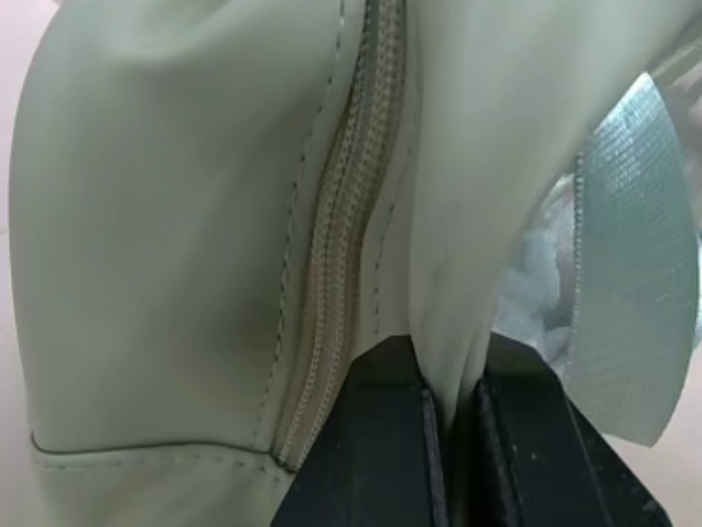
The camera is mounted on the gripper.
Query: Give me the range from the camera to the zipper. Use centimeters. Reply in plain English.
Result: 10.2 cm.
